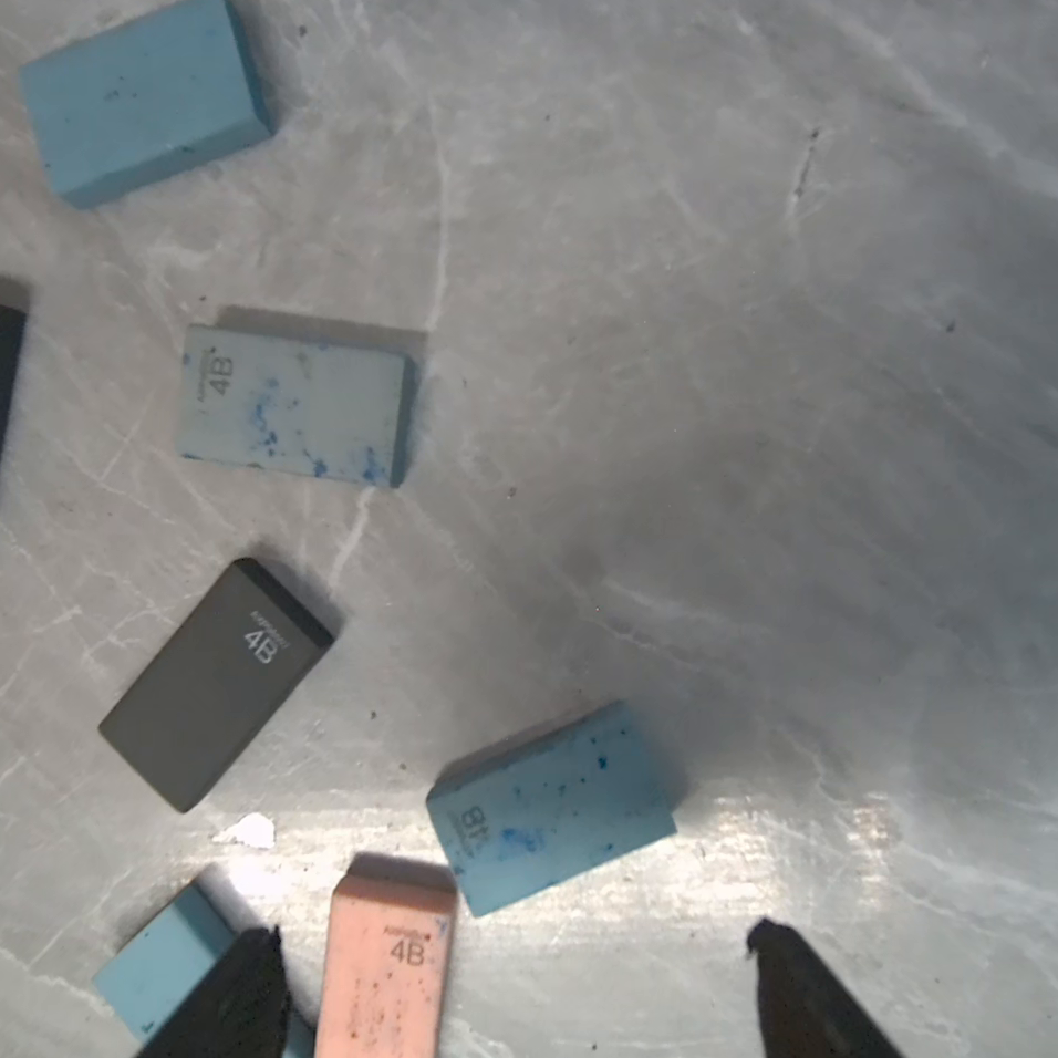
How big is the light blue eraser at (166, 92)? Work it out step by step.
Physical span ≈ 4.6 cm
Endpoints: (36, 143), (252, 59)
Apparent span = √((252 − 36)² + (143 − 59)²) = 232 px
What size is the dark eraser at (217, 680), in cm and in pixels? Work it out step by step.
Physical span ≈ 4.7 cm
Endpoints: (140, 775), (289, 593)
Apparent span = √((289 − 140)² + (775 − 593)²) = 235 px
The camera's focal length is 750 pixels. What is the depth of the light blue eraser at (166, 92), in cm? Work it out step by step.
Depth = focal length × physical span ÷ apparent span = 750 × 4.6 ÷ 232 = 14.9 cm
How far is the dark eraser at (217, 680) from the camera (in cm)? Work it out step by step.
Depth = focal length × physical span ÷ apparent span = 750 × 4.7 ÷ 235 = 15.0 cm
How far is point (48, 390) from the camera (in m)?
0.16
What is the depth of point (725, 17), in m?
0.14
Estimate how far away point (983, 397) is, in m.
0.14
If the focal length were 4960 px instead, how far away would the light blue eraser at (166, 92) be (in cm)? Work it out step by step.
Depth = focal length × physical span ÷ apparent span = 4960 × 4.6 ÷ 232 = 98.3 cm
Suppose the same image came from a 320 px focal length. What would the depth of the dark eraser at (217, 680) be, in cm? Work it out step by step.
Depth = focal length × physical span ÷ apparent span = 320 × 4.7 ÷ 235 = 6.4 cm
